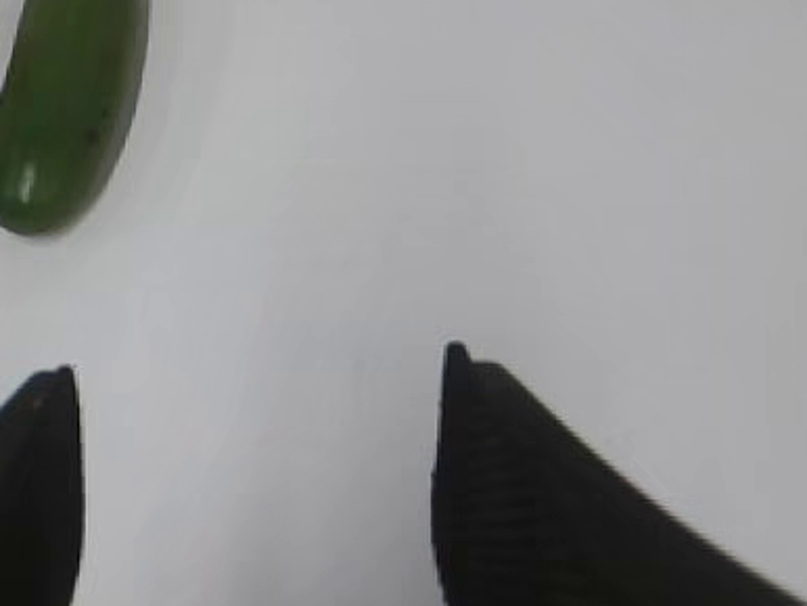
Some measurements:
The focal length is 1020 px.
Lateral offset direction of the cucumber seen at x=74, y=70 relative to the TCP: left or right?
left
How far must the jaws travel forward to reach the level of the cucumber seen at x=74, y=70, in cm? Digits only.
29
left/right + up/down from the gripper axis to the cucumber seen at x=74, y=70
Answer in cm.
left: 7, down: 4
